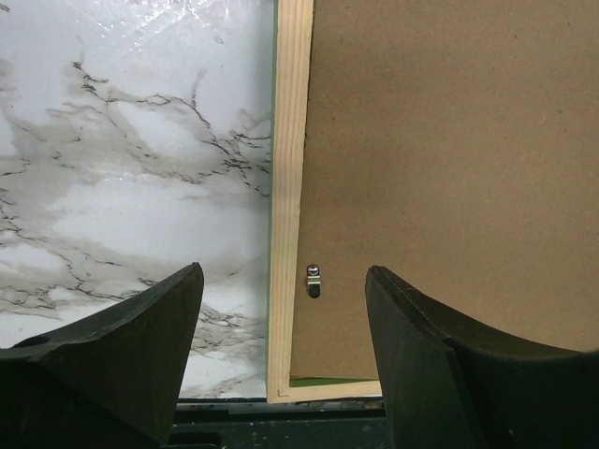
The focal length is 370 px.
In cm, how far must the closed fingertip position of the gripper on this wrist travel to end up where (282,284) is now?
7.3

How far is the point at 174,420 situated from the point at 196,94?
0.802 ft

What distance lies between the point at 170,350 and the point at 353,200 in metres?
0.133

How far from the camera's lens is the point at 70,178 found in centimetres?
18.9

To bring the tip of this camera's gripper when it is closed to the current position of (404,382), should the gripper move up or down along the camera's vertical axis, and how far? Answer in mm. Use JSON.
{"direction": "down", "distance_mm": 24}

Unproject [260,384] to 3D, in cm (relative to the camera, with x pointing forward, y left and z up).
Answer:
(27.6, 3.1, -11.8)

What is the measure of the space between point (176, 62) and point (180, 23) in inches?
0.65

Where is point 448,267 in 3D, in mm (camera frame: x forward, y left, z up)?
(245, -98, -25)

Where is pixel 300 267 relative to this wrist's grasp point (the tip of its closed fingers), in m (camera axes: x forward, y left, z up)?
(0.075, -0.006, -0.004)

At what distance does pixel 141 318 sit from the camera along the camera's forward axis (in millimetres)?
93

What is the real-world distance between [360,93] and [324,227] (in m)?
0.077

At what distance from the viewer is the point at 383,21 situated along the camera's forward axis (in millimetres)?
178

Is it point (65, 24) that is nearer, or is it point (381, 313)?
point (381, 313)

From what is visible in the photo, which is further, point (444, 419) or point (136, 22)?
point (136, 22)

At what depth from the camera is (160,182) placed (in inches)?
7.78

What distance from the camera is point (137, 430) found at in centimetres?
9.1

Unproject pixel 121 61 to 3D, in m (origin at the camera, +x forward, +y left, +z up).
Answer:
(0.170, 0.085, 0.079)

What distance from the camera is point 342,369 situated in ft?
0.869

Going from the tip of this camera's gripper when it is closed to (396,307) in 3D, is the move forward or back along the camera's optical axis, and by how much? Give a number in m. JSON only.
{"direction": "back", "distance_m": 0.042}

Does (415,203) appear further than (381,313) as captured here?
Yes

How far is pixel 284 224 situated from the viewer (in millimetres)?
205

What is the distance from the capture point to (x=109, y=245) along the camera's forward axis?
0.686ft

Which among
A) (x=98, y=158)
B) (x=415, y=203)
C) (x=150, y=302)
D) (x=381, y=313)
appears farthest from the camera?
(x=415, y=203)

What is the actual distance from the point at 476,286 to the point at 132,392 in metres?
0.235

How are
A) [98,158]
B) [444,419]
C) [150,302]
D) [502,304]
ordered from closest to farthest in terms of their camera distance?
[444,419] → [150,302] → [98,158] → [502,304]

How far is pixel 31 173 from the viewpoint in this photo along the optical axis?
0.186 metres

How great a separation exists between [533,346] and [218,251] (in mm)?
179
